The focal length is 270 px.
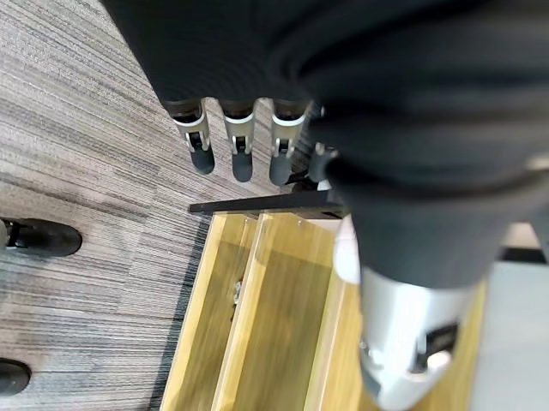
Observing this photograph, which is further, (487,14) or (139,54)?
(139,54)

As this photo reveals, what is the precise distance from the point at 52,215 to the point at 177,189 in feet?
0.798

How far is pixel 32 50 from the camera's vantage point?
1.578 feet

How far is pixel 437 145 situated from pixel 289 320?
0.497 m

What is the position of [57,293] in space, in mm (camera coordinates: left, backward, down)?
(441, -525, 139)

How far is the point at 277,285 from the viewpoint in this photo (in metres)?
0.486

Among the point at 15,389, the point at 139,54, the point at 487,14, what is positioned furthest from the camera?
the point at 15,389

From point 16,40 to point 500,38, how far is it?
73.5cm

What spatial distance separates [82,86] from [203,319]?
547 millimetres

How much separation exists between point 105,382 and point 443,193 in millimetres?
760

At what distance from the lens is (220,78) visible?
0.232 feet

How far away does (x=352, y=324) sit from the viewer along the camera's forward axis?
37.0cm

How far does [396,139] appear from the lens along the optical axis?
4.7 centimetres

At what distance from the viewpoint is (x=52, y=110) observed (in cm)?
50.7

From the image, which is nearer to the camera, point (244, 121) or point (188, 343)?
point (244, 121)

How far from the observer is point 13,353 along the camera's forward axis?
0.482m

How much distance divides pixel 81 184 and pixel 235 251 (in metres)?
0.345

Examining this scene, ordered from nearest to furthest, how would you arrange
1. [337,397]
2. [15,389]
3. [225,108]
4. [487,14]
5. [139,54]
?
[487,14]
[139,54]
[225,108]
[337,397]
[15,389]

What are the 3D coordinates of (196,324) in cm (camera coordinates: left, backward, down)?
(18.8, -59.7, 22.6)

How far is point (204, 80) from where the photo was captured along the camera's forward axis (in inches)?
2.86

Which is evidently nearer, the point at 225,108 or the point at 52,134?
the point at 225,108

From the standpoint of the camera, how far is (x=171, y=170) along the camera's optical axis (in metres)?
0.645

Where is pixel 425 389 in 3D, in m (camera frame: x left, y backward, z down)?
(-0.039, -0.074, 0.046)
